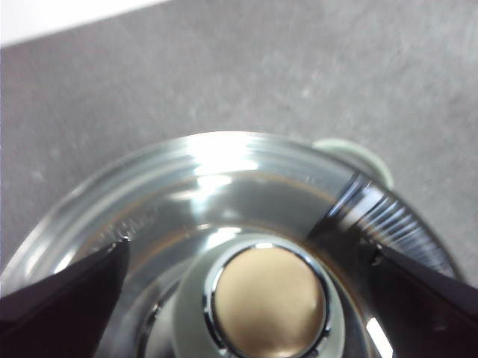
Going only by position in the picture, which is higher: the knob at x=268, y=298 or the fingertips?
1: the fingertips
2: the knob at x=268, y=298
1
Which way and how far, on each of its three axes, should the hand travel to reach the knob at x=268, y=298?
0.9 centimeters to the right, 1.0 centimeters down, 1.7 centimeters back.
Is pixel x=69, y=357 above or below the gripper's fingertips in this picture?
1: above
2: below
2
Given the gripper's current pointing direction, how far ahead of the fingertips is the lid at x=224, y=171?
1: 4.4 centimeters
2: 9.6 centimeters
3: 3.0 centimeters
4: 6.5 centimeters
2
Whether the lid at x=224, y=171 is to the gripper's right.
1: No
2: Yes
1
